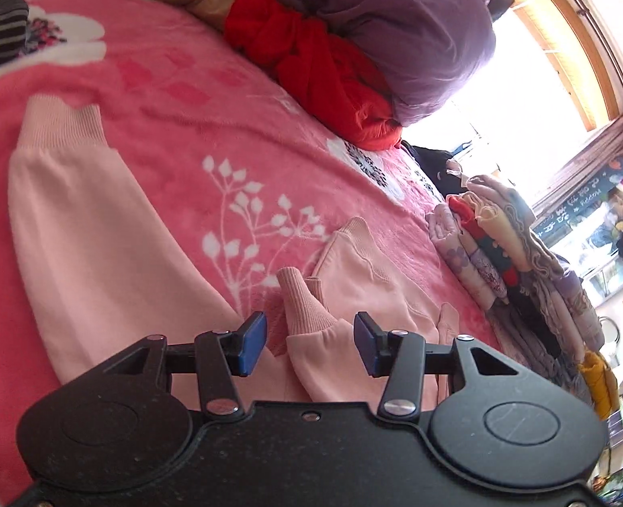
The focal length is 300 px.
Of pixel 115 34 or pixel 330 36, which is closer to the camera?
pixel 115 34

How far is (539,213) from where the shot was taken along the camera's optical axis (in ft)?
6.047

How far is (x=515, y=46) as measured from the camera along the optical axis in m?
2.007

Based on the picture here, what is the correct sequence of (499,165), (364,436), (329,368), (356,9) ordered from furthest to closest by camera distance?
(499,165) > (356,9) > (329,368) > (364,436)

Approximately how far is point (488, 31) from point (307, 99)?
432 millimetres

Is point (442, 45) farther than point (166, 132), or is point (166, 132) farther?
point (442, 45)

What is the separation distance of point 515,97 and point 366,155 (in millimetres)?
3091

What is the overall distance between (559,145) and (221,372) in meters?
3.338

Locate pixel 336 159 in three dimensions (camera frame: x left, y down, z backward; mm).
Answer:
(-33, -123, -381)

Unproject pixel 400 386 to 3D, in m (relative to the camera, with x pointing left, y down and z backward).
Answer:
(-0.022, 0.033, -0.067)

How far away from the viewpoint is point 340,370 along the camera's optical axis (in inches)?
6.94

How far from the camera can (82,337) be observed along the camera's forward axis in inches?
3.83

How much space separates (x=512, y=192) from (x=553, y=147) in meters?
2.758

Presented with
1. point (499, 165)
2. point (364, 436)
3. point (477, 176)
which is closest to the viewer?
point (364, 436)

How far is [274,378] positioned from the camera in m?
0.157

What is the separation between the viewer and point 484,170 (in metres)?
2.971

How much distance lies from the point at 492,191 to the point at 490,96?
9.642ft

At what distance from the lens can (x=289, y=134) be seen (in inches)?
13.56

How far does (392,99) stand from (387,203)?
247mm

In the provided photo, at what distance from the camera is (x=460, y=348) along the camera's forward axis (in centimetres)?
8.1

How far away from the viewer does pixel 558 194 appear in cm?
172.2

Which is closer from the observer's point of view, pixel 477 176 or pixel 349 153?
pixel 349 153

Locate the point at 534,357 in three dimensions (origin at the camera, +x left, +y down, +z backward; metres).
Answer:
(-0.497, 0.235, -0.501)
